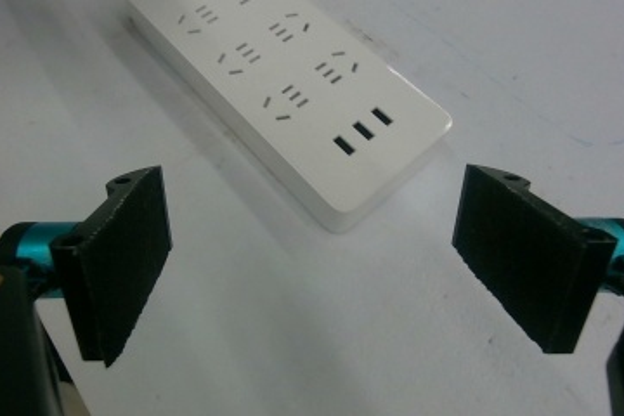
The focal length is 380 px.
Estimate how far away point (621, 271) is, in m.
0.074
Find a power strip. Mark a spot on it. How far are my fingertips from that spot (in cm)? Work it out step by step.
Where the fingertips would meet: at (311, 236), depth ≈ 11.2 cm
Power strip: at (337, 123), depth ≈ 19.6 cm
Forward = object depth - fingertip depth = 19.6 - 11.2 = 8.4 cm
Right of the fingertips ≈ 2.0 cm
Down from the fingertips ≈ -5.2 cm
Straight-line distance = √(forward² + right² + down²) = √(8.4² + 2.0² + (-5.2)²) = 10.1 cm
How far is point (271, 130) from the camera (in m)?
0.196
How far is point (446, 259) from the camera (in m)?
0.198
